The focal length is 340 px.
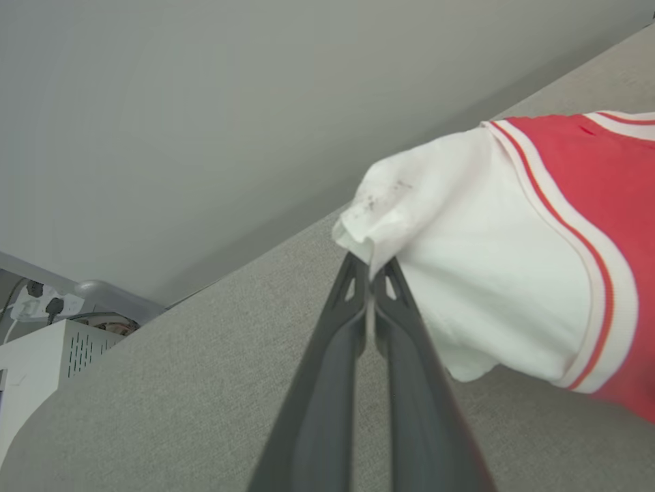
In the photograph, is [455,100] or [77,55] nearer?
[77,55]

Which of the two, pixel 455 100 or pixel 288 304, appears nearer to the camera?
pixel 288 304

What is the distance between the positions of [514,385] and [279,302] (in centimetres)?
18.7

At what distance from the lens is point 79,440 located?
0.949 ft

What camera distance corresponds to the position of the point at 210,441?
0.813 feet

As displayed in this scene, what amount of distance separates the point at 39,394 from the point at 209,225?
0.386 m

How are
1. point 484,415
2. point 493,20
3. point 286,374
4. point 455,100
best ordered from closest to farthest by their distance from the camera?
point 484,415 → point 286,374 → point 493,20 → point 455,100

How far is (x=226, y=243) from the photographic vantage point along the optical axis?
57.9cm

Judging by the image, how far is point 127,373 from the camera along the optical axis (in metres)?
0.310

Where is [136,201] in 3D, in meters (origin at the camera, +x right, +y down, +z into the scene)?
(-0.249, -0.058, 0.452)

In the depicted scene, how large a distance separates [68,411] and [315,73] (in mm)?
427

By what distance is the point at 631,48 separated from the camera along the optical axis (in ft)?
1.113

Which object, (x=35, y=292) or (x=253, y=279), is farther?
(x=35, y=292)

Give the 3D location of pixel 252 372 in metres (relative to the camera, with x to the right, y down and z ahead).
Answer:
(-0.057, 0.097, 0.264)

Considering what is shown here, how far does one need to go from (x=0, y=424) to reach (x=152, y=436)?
488 millimetres

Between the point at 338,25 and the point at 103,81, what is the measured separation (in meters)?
0.247

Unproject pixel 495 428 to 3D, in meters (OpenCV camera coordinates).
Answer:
(0.103, 0.112, 0.197)

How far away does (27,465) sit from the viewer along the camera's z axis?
299mm

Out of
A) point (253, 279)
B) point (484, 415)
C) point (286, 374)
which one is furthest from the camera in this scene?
point (253, 279)

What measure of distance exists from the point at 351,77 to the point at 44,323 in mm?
897

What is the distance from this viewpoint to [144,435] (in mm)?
268

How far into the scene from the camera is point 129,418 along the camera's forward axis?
28.1 cm

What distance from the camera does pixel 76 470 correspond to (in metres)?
0.275
